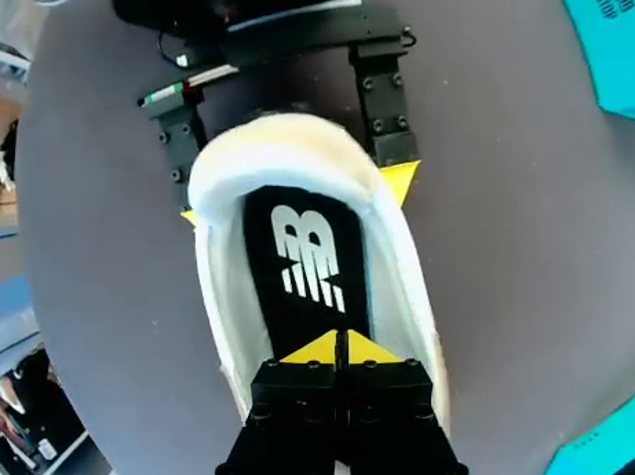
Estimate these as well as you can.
Operator: Which is farther away in this picture, point (423, 92) or the black insole @ (303, 260)? Answer in JSON.
Robot: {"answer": "point (423, 92)"}
Operator: Let me check the distance from point (466, 134) to point (569, 318). Report lengths in inches. Answer in JSON.
Robot: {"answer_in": 7.6}
Operator: does point (171, 344) sit closer to the lens than point (466, 134) does
Answer in JSON.
Robot: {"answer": false}
Operator: Let me check the distance from point (423, 92) to the black insole @ (303, 260). Report lengths in inches. Answer in JSON.
Robot: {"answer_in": 5.3}
Operator: Tell me how far into the scene point (569, 318) sits, measured from the camera. Report lengths in inches. Answer in JSON.
Robot: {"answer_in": 7.1}
Operator: Of point (112, 91) and point (313, 273), which lies nearer to the camera? Answer in JSON.
Robot: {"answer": "point (313, 273)"}
Operator: Determine the distance from point (112, 91) to point (313, 273). Report lengths in inches. Answer in JSON.
Robot: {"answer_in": 9.1}
Operator: How far away does point (357, 382) sit from the point where this was shot? Report lengths in inches. Answer in JSON.
Robot: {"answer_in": 3.1}
